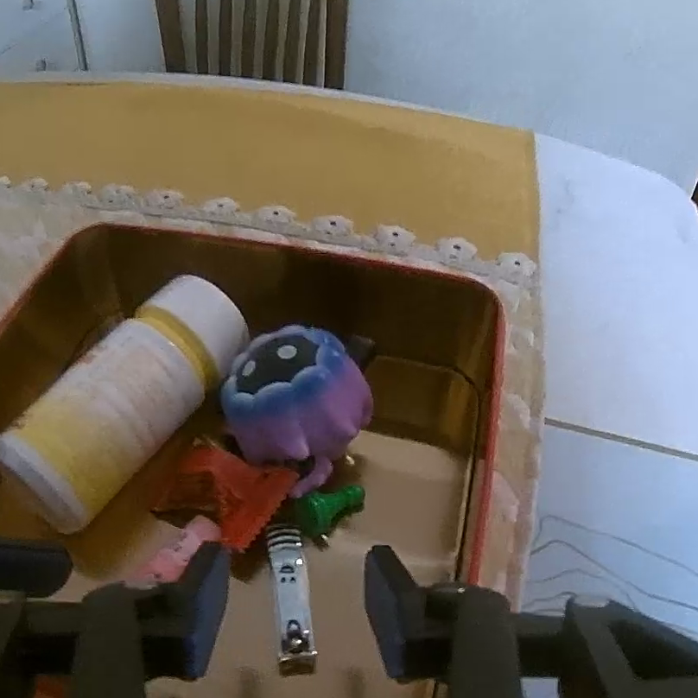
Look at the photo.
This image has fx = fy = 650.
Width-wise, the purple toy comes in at 4.9 centimeters.
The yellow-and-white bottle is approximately 4.3 centimeters in width.
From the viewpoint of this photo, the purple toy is 21.1 centimeters away.
